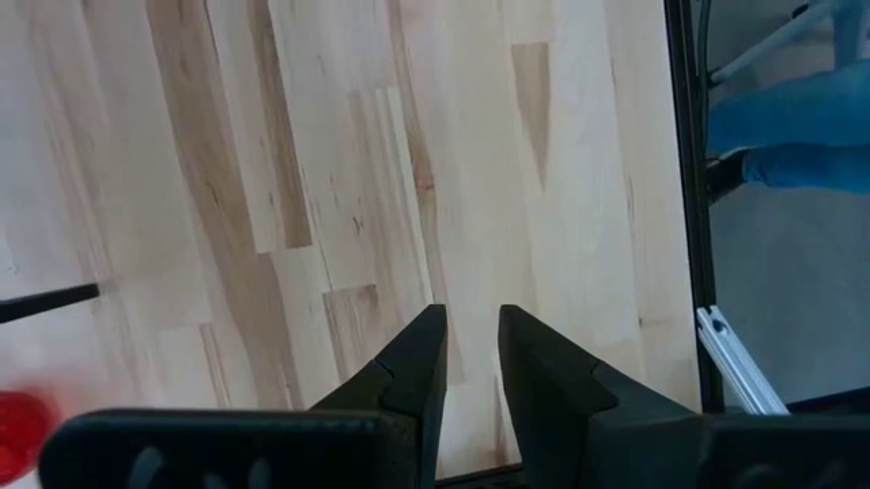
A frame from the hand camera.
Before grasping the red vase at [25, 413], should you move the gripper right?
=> No
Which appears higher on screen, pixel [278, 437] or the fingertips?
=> The fingertips
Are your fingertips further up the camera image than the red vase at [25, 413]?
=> Yes
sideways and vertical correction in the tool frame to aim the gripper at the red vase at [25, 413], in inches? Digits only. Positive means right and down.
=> -12.7, 6.9
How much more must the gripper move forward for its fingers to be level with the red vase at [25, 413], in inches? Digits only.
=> 6.7
